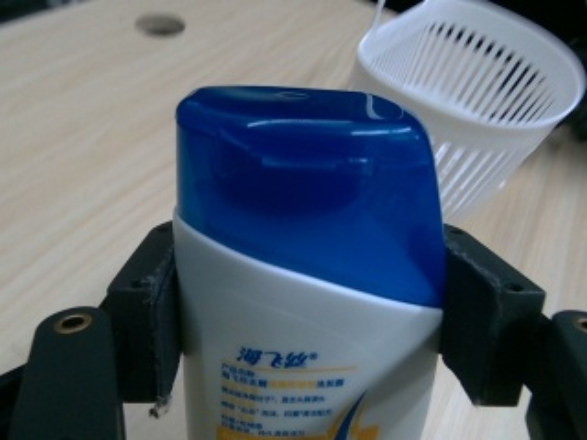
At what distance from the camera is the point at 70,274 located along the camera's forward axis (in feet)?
0.69

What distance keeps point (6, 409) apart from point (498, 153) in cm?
22.2

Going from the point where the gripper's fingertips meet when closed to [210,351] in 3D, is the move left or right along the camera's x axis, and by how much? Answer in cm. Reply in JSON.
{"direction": "left", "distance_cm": 1.9}

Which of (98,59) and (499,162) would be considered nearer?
(499,162)

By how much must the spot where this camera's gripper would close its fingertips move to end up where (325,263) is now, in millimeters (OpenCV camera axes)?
(3, 0, -45)

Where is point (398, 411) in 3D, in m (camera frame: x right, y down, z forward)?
(0.022, 0.040, 0.084)

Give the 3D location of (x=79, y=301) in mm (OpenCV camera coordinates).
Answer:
(-112, 43, 202)

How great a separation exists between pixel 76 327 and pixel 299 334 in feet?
0.12

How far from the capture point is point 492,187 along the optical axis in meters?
0.24

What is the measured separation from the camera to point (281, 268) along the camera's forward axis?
0.07 m

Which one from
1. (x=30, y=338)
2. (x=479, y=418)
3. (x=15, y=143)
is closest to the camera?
(x=30, y=338)

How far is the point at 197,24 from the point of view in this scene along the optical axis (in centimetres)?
40.3

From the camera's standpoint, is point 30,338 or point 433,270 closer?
point 433,270

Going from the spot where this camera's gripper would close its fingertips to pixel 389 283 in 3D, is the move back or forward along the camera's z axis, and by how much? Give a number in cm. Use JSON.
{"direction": "back", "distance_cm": 4.0}

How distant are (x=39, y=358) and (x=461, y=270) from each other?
0.251 ft

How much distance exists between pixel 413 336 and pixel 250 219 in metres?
0.04

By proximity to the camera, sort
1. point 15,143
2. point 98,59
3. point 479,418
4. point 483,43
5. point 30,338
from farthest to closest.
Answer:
point 98,59 → point 483,43 → point 15,143 → point 479,418 → point 30,338

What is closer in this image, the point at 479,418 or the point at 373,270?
the point at 373,270

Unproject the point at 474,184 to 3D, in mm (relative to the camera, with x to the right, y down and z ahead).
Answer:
(102, -20, 231)

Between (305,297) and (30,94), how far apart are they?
1.057 feet

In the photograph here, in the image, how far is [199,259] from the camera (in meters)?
0.07

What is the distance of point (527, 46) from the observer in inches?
11.24

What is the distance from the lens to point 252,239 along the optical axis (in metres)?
0.07

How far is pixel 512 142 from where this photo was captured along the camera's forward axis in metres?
0.20

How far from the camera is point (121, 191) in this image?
251 millimetres

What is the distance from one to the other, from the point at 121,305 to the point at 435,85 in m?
0.32

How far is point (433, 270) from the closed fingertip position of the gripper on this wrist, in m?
0.04
